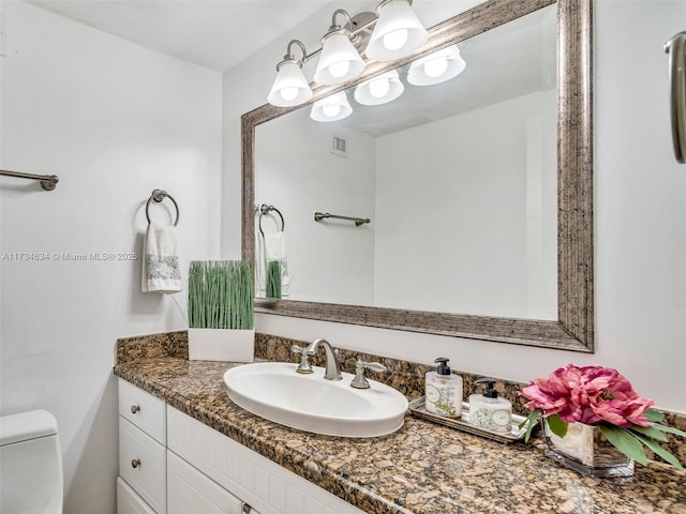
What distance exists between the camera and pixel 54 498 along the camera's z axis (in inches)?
54.8

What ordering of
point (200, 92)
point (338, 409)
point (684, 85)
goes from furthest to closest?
1. point (200, 92)
2. point (338, 409)
3. point (684, 85)

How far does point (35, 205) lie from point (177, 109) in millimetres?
765

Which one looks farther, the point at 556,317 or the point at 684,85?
the point at 556,317

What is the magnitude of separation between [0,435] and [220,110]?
165 cm

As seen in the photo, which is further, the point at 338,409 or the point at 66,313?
the point at 66,313

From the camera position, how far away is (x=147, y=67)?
1.86 metres

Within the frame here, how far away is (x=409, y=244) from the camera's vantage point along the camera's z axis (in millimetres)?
1342

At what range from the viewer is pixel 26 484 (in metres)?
1.37

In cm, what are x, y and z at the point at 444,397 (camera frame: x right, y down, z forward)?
(27, 37, 105)

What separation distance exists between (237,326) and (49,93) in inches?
46.6

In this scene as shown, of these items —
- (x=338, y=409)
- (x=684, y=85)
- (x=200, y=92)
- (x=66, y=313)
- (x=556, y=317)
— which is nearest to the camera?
(x=684, y=85)

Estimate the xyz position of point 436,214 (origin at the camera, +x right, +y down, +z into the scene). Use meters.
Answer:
(0.30, -0.13, 1.27)

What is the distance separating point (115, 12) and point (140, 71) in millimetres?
270

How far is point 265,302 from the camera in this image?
1842 mm

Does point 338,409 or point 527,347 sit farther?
point 338,409

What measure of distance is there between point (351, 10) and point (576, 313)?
1.28 m

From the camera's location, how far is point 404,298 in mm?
1328

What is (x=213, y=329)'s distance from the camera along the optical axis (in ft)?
5.63

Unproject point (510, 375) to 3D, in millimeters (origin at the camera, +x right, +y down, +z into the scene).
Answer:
(442, 312, 1055)

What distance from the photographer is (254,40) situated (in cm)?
182

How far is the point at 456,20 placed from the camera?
1.20 metres

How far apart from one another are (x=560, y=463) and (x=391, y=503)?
1.27 feet
